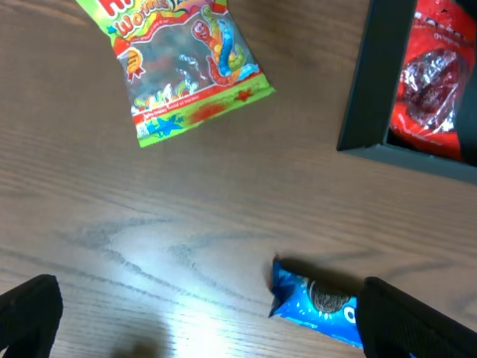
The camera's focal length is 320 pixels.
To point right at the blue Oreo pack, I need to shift 10.6 centimetres to the right and 16.8 centimetres down.
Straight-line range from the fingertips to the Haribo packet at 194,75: 24.6 centimetres.
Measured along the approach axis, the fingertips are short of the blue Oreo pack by 14.6 centimetres.
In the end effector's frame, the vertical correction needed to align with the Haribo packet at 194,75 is 2.7 centimetres up.
